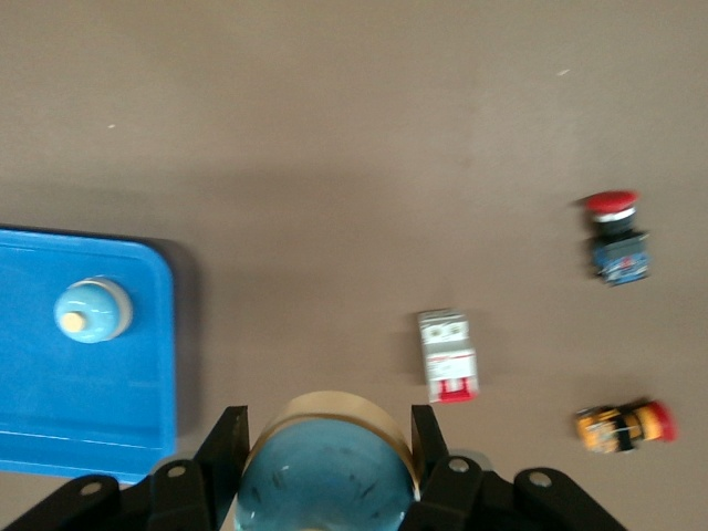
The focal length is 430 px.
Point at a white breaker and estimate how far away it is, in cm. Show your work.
Location: (446, 355)
Opposite edges: (423, 359), (475, 352)
Span in pixels = √((475 − 423)² + (359 − 352)²) = 52 px
Actual span ≈ 4.3 cm
Distance = focal length × actual span ÷ span in pixels = 430 × 4.3 ÷ 52 = 35.6 cm
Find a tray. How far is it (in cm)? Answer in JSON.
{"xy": [79, 410], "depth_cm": 46.5}
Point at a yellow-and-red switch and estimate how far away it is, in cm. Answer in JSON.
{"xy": [625, 427], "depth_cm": 40.8}
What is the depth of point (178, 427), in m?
0.47
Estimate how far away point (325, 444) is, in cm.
12.7
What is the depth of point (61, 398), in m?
0.46
